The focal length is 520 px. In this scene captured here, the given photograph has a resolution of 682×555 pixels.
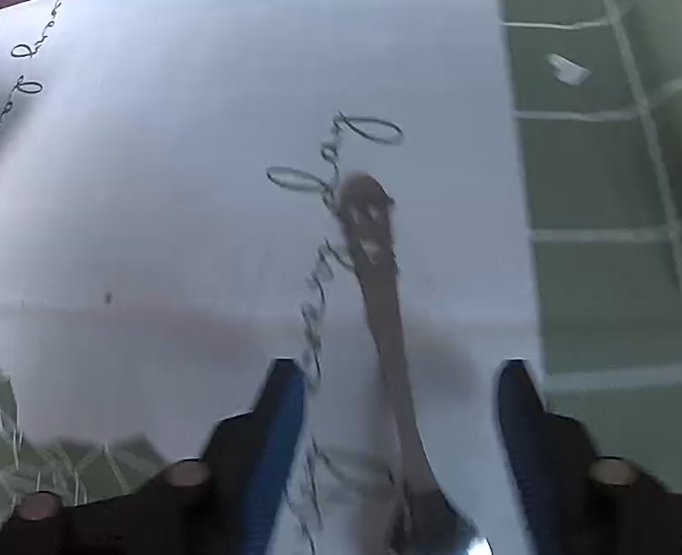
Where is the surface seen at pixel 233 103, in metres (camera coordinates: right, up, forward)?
(-0.042, 0.065, 0.189)

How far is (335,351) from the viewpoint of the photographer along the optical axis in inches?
5.84

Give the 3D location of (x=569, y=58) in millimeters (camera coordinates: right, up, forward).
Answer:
(87, 84, 175)

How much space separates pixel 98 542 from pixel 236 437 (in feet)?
0.11

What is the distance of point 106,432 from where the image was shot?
0.15m

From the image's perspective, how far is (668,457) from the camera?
0.386ft

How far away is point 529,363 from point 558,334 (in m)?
0.01

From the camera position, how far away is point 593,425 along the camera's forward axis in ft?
0.42

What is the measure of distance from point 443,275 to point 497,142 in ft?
0.17

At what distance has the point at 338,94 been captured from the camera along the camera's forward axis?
7.21 inches

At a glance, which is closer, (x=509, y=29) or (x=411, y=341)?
(x=411, y=341)

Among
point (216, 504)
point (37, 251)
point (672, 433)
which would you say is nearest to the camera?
point (216, 504)

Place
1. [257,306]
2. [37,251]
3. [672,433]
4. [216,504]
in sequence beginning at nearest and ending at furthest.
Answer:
1. [216,504]
2. [672,433]
3. [257,306]
4. [37,251]

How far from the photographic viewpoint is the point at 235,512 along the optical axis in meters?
0.08

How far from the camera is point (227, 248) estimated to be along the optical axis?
16.6 centimetres

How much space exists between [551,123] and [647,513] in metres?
0.14

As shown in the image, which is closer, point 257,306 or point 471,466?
point 471,466

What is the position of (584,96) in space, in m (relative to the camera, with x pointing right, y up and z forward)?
(0.088, 0.066, 0.168)

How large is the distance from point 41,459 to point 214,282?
0.288 feet

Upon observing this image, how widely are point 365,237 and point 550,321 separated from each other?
0.06 metres

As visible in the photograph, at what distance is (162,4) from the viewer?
0.720 feet

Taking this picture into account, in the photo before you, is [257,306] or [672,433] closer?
[672,433]

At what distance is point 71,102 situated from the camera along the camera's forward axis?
0.673ft
